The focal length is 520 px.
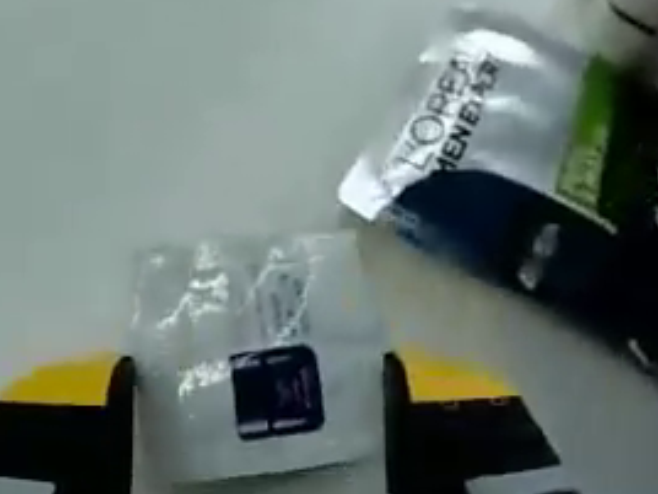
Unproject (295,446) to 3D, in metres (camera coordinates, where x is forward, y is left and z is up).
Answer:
(0.126, 0.007, -0.051)

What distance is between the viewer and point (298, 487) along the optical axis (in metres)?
0.13

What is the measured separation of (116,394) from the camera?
0.09m

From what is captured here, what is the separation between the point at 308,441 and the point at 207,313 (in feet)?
0.14

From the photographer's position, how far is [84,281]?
0.470ft

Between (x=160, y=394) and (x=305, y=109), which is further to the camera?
(x=305, y=109)

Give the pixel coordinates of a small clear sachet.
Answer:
[249, 357]

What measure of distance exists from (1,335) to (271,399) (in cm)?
8.3

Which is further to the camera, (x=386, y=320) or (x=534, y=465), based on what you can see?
(x=386, y=320)

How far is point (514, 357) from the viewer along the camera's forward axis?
0.15 m

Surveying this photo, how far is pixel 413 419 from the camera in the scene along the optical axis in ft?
0.28

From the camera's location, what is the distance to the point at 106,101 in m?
0.17

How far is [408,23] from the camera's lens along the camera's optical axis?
0.628 feet

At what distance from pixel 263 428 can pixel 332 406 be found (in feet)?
0.06

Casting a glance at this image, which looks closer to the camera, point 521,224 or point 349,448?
point 349,448

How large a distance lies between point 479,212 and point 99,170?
0.12m

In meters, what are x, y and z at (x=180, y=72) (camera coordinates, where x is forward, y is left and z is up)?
(0.173, 0.053, 0.062)

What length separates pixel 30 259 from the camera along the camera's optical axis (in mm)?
143
